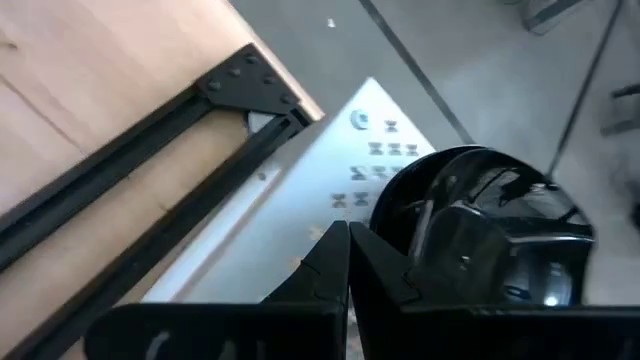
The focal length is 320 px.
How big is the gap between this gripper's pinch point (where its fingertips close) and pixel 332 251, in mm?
30

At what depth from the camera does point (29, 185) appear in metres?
0.191

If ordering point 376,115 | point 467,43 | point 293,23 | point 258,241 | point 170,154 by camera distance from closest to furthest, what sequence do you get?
point 258,241 < point 376,115 < point 170,154 < point 293,23 < point 467,43

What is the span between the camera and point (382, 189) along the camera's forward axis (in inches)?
5.79

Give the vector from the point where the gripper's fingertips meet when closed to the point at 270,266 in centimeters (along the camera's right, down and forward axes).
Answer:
(-2.9, 1.1, 0.6)

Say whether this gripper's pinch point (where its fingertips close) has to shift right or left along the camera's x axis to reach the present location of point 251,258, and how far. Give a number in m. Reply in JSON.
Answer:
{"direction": "left", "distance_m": 0.035}

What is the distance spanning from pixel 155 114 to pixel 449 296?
8.66 inches

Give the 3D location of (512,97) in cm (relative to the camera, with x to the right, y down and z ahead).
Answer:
(123.7, -55.3, 208.7)

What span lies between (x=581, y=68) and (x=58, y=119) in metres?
3.526

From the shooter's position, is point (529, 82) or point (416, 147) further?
point (529, 82)

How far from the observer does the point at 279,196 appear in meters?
0.123

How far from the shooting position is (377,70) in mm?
1542

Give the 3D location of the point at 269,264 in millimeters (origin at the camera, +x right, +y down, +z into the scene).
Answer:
(-19, 29, 116)

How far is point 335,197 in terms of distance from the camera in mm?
135

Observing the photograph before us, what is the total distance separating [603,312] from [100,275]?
0.229m

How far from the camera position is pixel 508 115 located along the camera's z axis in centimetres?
202.4

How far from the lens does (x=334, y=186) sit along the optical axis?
13.6 cm

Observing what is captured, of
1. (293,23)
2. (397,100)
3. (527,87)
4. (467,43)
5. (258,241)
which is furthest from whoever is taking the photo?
(527,87)

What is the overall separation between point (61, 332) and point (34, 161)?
0.334 ft

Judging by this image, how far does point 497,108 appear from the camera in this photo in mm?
1976

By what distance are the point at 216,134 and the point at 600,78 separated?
3.729 metres

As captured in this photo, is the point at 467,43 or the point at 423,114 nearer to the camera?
the point at 423,114

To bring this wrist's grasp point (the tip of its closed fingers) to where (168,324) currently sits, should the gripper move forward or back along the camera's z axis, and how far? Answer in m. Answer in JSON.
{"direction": "back", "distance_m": 0.075}

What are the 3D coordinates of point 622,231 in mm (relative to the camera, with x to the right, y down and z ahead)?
(2329, 379, 2483)

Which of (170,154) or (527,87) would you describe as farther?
(527,87)

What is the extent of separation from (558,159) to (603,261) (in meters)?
0.794

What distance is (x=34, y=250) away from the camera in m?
0.186
